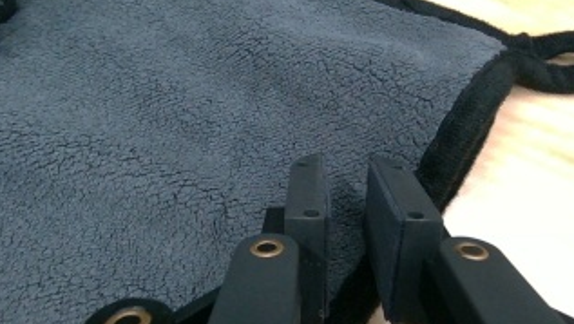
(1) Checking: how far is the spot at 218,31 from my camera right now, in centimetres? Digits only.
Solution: 13.9
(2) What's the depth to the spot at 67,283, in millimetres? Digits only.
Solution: 92
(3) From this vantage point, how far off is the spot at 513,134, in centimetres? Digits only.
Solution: 12.7
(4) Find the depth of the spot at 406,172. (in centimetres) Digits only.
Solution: 8.7
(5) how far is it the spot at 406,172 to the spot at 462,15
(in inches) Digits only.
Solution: 3.3
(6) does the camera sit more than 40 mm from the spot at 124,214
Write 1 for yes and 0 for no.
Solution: 1
